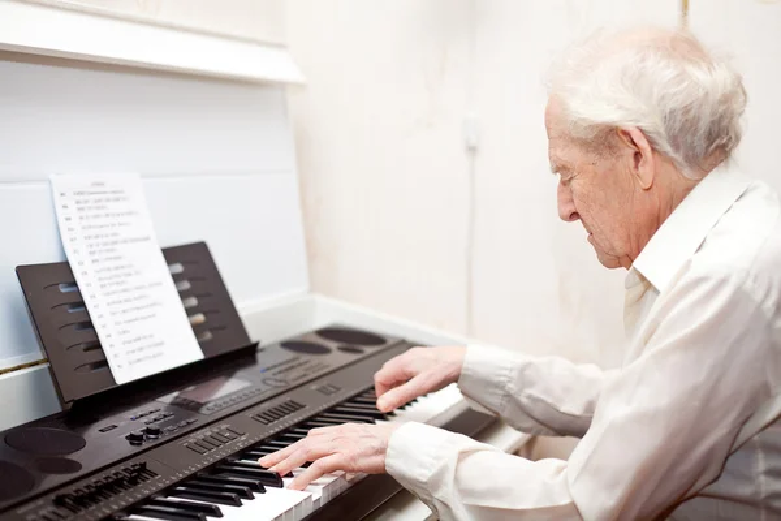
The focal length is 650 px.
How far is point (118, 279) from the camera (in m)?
1.137
